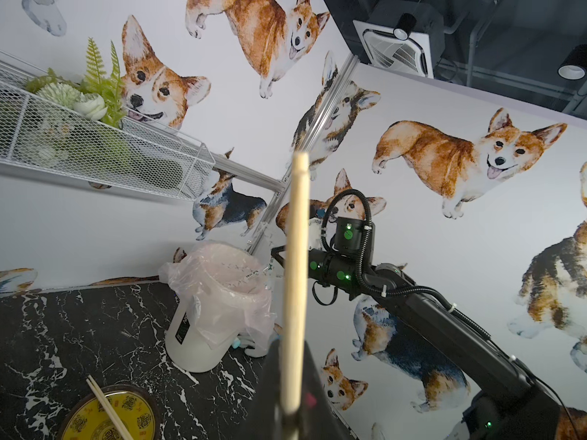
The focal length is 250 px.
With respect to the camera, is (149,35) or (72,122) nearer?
(72,122)

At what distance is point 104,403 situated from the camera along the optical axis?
0.429 meters

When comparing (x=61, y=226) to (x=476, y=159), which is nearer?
(x=61, y=226)

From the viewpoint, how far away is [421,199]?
74.3 centimetres

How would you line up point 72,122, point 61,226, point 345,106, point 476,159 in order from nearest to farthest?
point 72,122 → point 61,226 → point 476,159 → point 345,106

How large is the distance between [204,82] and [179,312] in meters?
0.531

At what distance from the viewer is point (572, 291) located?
0.552m

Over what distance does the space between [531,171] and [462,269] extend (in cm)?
27.8

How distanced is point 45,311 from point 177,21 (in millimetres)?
645

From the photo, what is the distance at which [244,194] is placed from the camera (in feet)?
2.948

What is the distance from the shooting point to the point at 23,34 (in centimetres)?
37.8

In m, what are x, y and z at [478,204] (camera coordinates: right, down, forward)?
(0.494, -0.039, 0.663)

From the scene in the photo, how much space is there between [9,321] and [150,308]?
263 millimetres

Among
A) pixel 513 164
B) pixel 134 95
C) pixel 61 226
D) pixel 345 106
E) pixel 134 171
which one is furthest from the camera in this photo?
pixel 345 106

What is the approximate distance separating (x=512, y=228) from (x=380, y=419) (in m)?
0.612

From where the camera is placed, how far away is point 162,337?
0.626 meters

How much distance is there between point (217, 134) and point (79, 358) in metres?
0.573

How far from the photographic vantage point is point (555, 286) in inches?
22.31

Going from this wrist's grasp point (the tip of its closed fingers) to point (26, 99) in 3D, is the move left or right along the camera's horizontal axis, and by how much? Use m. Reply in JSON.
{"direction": "left", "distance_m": 0.358}

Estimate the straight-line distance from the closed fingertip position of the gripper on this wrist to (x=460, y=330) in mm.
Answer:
391

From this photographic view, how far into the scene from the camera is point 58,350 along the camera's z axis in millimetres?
479

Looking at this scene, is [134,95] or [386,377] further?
[386,377]

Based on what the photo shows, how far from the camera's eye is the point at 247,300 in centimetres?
52.5

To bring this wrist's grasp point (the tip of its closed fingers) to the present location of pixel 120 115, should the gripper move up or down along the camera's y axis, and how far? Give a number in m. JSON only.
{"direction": "up", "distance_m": 0.219}

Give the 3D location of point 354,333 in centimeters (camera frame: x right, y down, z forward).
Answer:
(19.6, 34.2, 80.4)

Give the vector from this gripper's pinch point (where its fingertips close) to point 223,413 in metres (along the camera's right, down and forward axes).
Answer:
(-0.155, 0.355, 0.458)

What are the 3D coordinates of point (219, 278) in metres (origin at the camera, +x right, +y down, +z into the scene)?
(-0.180, 0.134, 0.600)
